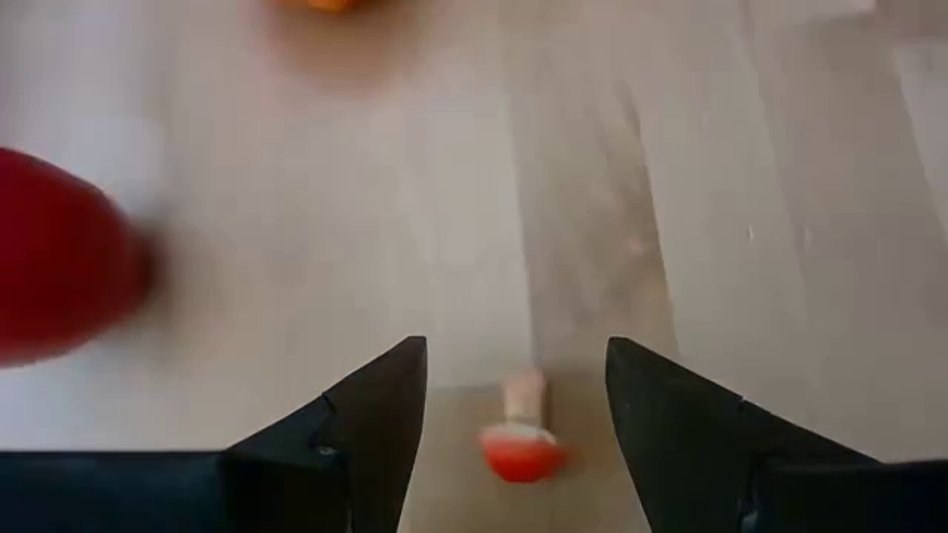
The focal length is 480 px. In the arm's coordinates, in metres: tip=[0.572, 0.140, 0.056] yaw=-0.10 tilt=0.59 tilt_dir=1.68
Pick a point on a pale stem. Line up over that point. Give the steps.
Pale stem: pixel (525, 400)
Spot straight below the gripper: (531, 365)
Error right in the image ≈ -0.002 m
Error up in the image ≈ -0.011 m
Image right, in the arm's axes = (cos(yaw), sin(yaw)) = (cos(-0.10), sin(-0.10)) = (0.995, -0.100)
Image up, in the arm's axes = (-sin(yaw), cos(yaw)) = (0.100, 0.995)
Move = error right × image right + error up × image up = -0.002 × (0.995, -0.100) + (-0.011) × (0.100, 0.995) = (-0.003, -0.011) m
Goal = tip + move = (0.572, 0.140) + (-0.003, -0.011) = (0.569, 0.129) m
Distance to move = √((-0.003)² + (-0.011)²) = 0.011 m
Lined up to begin with (within 0.02 m)? 0.011 < 0.02, so yes
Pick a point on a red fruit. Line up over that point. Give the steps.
Red fruit: pixel (43, 253)
Spot straight below the gripper: (531, 365)
Error right in the image ≈ -0.141 m
Error up in the image ≈ 0.031 m
Image right, in the arm's axes = (cos(yaw), sin(yaw)) = (cos(-0.10), sin(-0.10)) = (0.995, -0.100)
Image up, in the arm's axes = (-sin(yaw), cos(yaw)) = (0.100, 0.995)
Move = error right × image right + error up × image up = -0.141 × (0.995, -0.100) + 0.031 × (0.100, 0.995) = (-0.137, 0.045) m
Goal = tip + move = (0.572, 0.140) + (-0.137, 0.045) = (0.435, 0.185) m
Distance to move = √((-0.137)² + 0.045²) = 0.144 m
Lined up to begin with (within 0.02 m)? 0.144 ≥ 0.02, so no
